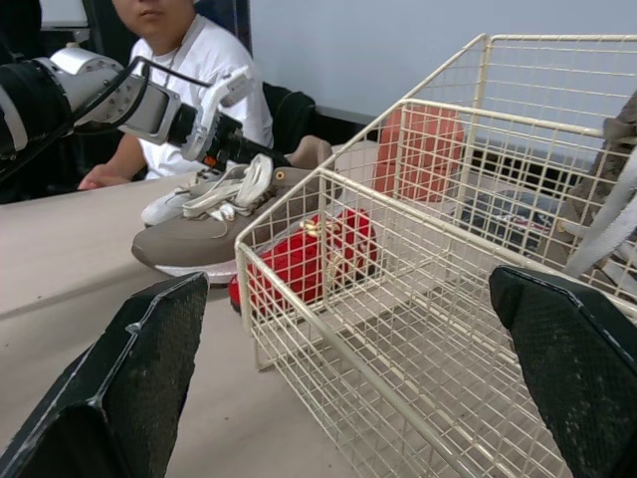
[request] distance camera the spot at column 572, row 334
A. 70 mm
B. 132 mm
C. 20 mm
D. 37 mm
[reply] A
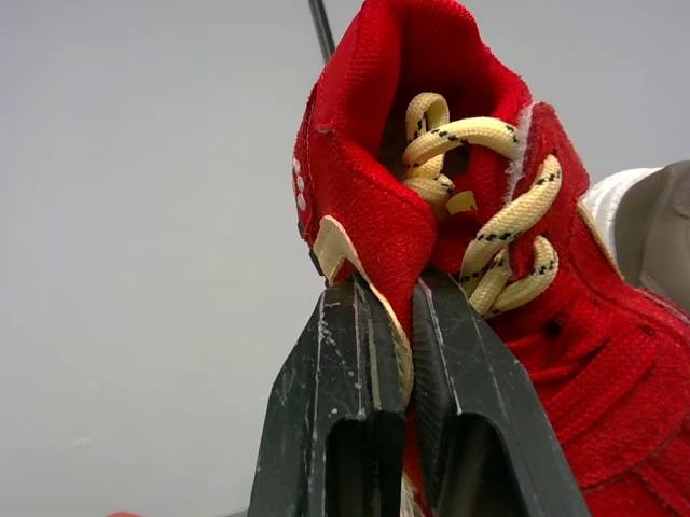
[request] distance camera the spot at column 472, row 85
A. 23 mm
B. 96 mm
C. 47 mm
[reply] B
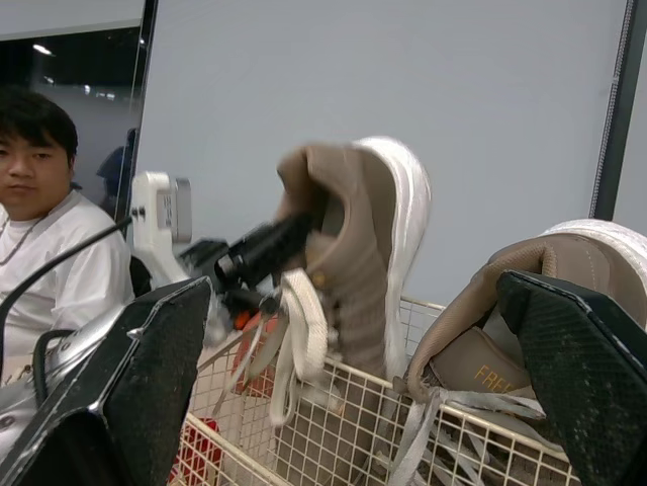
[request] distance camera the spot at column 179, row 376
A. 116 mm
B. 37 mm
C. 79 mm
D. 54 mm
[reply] C
